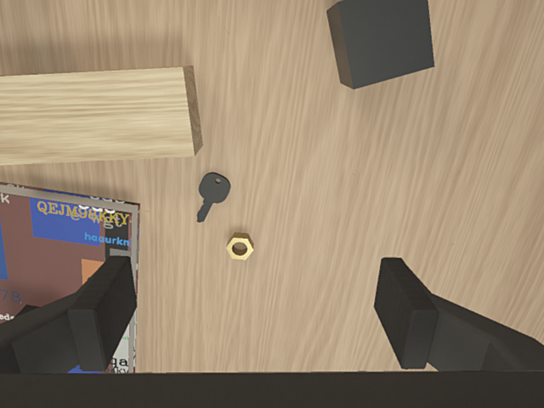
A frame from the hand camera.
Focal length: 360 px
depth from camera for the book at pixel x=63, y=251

11.3 in.

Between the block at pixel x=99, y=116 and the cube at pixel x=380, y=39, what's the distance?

7.0 in.

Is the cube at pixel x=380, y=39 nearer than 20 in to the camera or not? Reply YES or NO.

YES.

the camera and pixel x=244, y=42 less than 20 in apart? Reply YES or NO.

YES.

